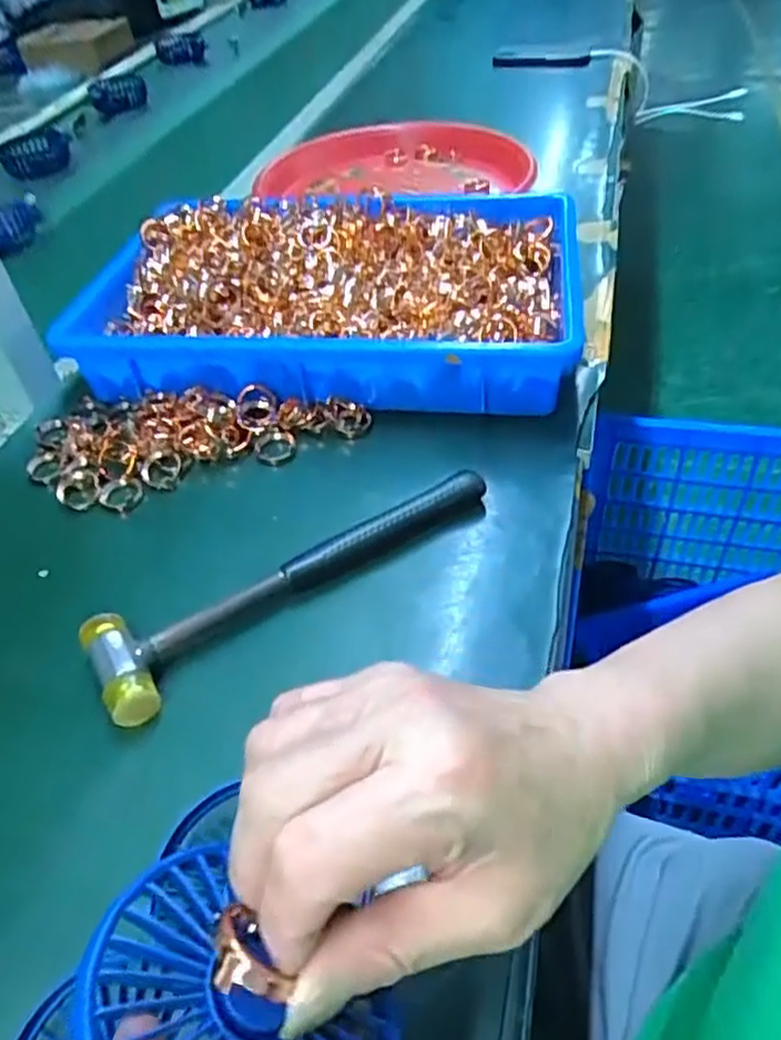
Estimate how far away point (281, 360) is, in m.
0.534
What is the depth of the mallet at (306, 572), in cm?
41.1
